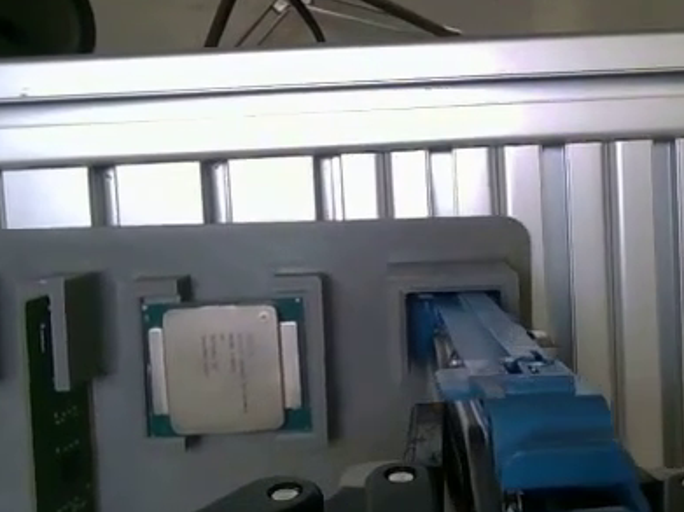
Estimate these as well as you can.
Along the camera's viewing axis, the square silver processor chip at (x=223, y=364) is 23.6 centimeters out.
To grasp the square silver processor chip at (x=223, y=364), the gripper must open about 3.9 centimeters.
